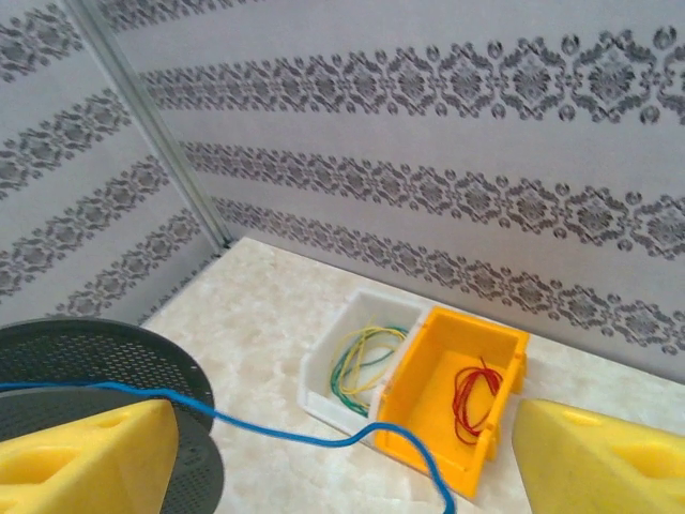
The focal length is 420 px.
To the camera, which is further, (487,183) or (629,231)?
(487,183)

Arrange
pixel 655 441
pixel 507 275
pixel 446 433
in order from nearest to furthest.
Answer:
1. pixel 655 441
2. pixel 446 433
3. pixel 507 275

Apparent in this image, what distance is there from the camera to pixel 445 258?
1.902ft

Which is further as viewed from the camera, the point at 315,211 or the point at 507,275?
the point at 315,211

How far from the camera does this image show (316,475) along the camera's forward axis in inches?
19.94

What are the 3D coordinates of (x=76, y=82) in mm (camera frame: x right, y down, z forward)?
(-450, -302, 704)

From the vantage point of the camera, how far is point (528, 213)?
45.0 cm

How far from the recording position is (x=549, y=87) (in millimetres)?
351

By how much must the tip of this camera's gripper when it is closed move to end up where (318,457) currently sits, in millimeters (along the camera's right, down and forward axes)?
(-31, 209, 429)

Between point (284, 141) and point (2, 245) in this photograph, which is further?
point (2, 245)

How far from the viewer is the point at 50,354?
0.266 m

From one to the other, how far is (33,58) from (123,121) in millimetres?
156

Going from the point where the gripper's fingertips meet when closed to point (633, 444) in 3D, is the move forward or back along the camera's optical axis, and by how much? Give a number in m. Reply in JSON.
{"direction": "back", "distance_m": 0.024}

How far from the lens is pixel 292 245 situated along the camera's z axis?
83.4cm

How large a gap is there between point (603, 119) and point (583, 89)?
0.098 feet

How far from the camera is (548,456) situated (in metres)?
0.079

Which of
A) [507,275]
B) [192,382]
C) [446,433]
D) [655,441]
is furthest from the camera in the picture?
[507,275]

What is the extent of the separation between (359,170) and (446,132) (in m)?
0.153

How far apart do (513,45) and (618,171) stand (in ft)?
0.465

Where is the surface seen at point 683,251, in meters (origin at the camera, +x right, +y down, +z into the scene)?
(0.306, -0.009, 0.374)

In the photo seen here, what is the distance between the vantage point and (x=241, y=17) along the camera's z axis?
50.8 cm

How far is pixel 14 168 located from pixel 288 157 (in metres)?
0.445

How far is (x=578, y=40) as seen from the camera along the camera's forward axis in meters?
0.316

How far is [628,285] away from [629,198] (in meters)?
0.108

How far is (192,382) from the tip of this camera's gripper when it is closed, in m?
0.260

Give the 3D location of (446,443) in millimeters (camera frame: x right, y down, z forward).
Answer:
(120, 211, 485)

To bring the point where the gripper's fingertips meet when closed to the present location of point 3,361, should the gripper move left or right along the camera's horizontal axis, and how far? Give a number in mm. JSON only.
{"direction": "left", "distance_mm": 203}
